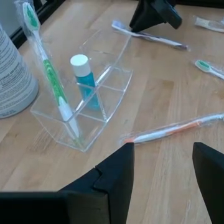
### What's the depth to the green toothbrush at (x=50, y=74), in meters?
0.270 m

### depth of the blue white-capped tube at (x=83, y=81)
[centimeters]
28.0 cm

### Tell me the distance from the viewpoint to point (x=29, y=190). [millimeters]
278 mm

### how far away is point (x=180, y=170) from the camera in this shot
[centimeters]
25.6 cm

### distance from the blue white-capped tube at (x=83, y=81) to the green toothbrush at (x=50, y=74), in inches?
1.6 in

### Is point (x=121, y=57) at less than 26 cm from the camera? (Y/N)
N

